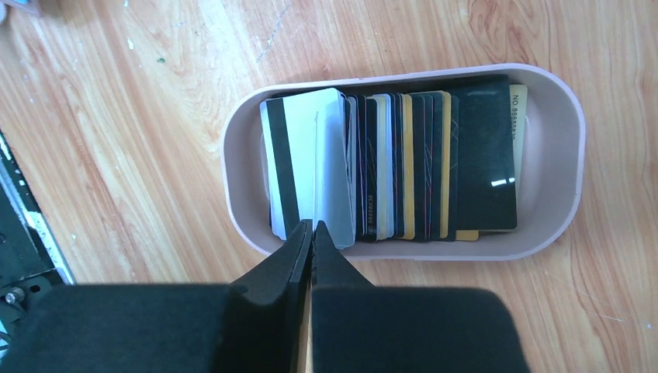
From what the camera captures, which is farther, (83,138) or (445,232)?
(83,138)

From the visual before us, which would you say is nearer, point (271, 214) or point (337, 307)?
point (337, 307)

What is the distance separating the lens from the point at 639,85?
0.189m

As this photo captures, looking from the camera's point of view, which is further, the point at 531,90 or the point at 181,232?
the point at 181,232

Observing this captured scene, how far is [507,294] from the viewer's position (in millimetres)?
226

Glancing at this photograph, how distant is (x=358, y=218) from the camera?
0.202 metres

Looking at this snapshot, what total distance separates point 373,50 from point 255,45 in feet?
0.254

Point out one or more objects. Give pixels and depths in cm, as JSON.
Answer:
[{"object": "oval tray", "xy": [558, 163], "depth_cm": 18.0}, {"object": "whitish card", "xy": [323, 163], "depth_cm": 17.8}, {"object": "credit cards", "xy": [404, 176], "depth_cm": 19.4}]

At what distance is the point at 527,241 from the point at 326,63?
0.518ft

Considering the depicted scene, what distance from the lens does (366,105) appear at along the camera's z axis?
0.623 ft

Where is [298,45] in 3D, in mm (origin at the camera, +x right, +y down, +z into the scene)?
(-18, -90, 215)

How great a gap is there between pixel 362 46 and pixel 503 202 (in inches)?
4.94

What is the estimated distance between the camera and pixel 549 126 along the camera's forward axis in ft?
0.600

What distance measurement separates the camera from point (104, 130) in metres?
0.250

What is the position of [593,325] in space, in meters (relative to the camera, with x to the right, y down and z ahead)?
(0.179, 0.094, 0.221)

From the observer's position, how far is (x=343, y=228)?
0.184 m

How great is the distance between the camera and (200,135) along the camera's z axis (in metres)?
0.239

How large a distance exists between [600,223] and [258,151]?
8.71 inches
